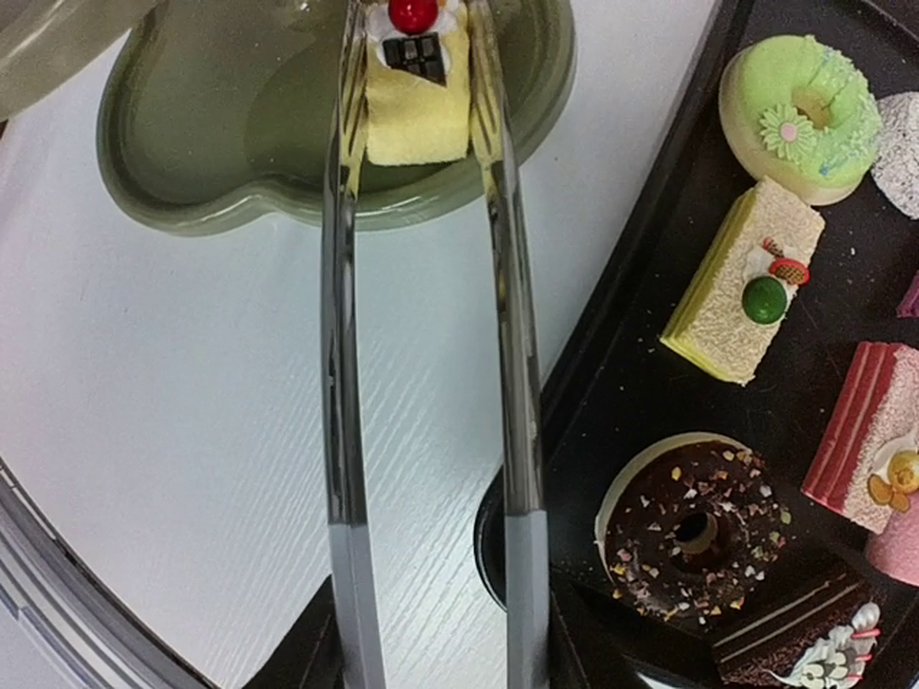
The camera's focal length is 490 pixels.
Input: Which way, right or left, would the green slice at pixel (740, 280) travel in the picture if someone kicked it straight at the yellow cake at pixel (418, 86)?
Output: left
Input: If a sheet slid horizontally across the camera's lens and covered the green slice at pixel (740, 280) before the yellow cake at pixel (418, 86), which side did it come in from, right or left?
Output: right
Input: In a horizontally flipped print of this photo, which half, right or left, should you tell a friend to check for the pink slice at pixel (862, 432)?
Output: left
